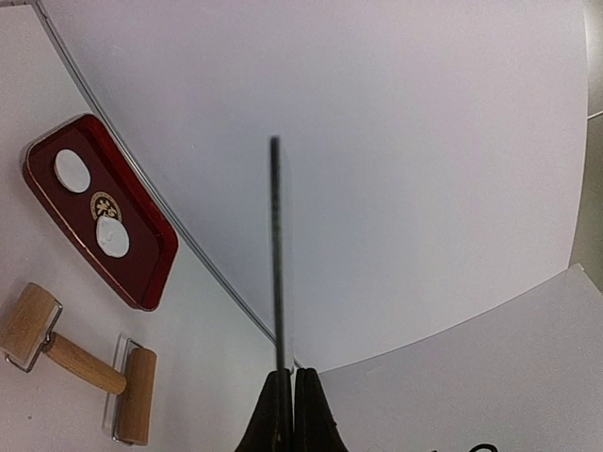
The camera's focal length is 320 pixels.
Query: Would you say pixel (x=497, y=259) lies more than 340 mm from where the camera is?
(A) Yes (B) No
Result: (A) Yes
Query: Can you tell me whether the dark red tray @ (x=141, y=245) or pixel (x=399, y=419) is closer to the camera?
(A) pixel (x=399, y=419) (B) the dark red tray @ (x=141, y=245)
Result: (B) the dark red tray @ (x=141, y=245)
Query: Kindly provide the distance between pixel (x=497, y=259) and pixel (x=34, y=71).
(A) 251 mm (B) 1005 mm (C) 126 mm (D) 503 mm
Result: (B) 1005 mm
Query: Let me check the distance from the dark red tray @ (x=141, y=245) to pixel (x=88, y=131).
(A) 174 mm (B) 345 mm (C) 245 mm (D) 124 mm
Result: (A) 174 mm
Query: Which object has the greater depth, pixel (x=481, y=50) or pixel (x=88, y=131)?
(A) pixel (x=481, y=50) (B) pixel (x=88, y=131)
Result: (A) pixel (x=481, y=50)
Query: Estimate the real-world distance between pixel (x=481, y=50) and pixel (x=399, y=419).
(A) 477 mm (B) 888 mm
Result: (B) 888 mm
Query: How far from pixel (x=538, y=74) is pixel (x=395, y=64)?
(A) 124 mm (B) 197 mm (C) 493 mm (D) 312 mm
Result: (D) 312 mm
